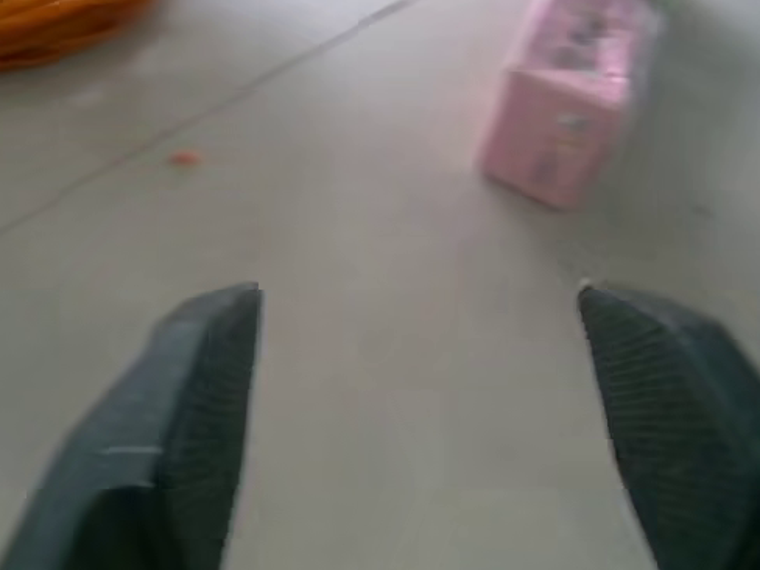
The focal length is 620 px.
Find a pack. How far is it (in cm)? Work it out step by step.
Pixel: (592, 64)
Endpoints: (527, 11), (648, 60)
Span in the image = √((648 − 527)² + (60 − 11)²) = 131 px
True span ≈ 5.2 cm
Distance = focal length × true span / span in the image = 620 × 5.2 / 131 = 24.6 cm
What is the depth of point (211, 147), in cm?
25.5
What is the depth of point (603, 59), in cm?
23.5
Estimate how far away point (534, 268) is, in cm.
24.2
